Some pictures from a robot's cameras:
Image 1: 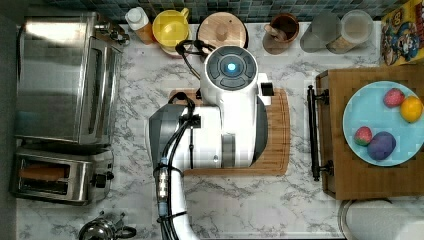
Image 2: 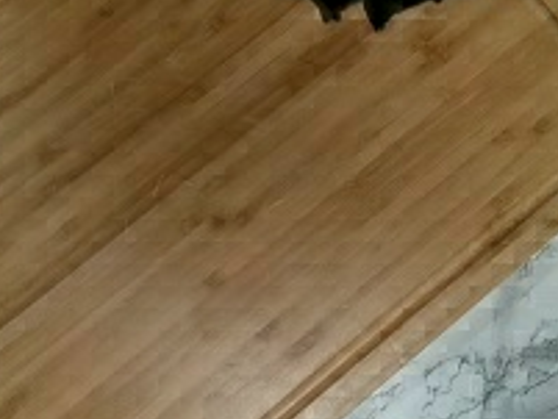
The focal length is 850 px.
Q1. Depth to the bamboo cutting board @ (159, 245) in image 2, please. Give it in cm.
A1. 42.1 centimeters

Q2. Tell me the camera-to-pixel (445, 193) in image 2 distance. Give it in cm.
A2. 43.4 centimeters

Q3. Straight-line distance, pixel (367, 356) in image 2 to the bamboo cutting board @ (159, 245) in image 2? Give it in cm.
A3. 11.4 centimeters

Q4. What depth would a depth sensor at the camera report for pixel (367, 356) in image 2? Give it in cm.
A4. 42.1 centimeters

